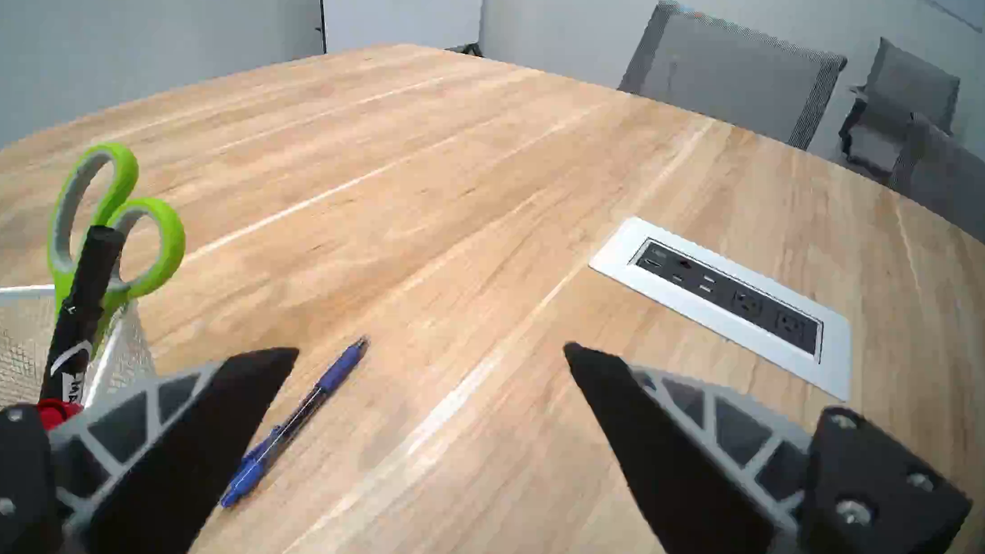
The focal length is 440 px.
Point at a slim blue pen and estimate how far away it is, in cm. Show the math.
Position in the image: (296, 420)
Endpoints: (221, 506), (362, 337)
Size in pixels = sqrt((362 - 221)^2 + (506 - 337)^2) = 220 px
Actual size ≈ 13.8 cm
Distance from the camera = focal length * actual size / size in pixels = 440 * 13.8 / 220 = 27.6 cm
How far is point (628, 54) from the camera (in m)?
2.434
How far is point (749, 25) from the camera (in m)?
1.936
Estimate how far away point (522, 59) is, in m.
2.913
